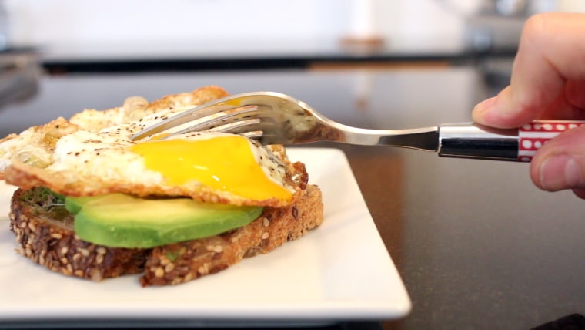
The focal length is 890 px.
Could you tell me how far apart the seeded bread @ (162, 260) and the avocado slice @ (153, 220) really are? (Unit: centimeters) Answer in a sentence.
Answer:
The seeded bread @ (162, 260) and the avocado slice @ (153, 220) are 1.5 centimetres apart.
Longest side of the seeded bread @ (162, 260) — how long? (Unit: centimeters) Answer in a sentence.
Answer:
At full length, the seeded bread @ (162, 260) measures close to 11.3 centimetres.
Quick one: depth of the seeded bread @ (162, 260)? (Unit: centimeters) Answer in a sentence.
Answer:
The distance from the camera to the seeded bread @ (162, 260) is 31.6 centimetres.
